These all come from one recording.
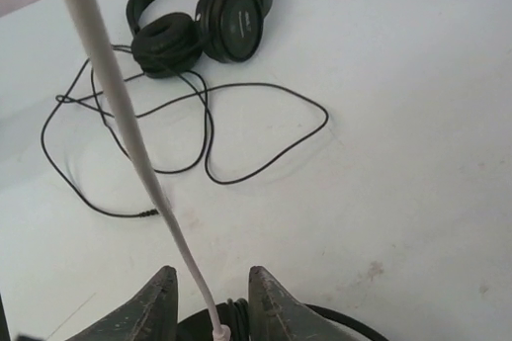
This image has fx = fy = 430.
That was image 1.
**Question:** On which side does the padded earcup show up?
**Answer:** Left

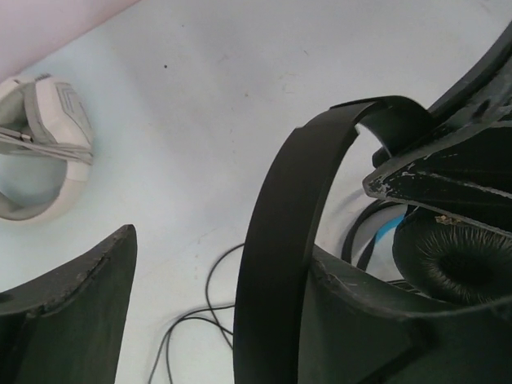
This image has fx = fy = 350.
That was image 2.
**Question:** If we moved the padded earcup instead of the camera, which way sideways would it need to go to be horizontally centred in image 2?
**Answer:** Left

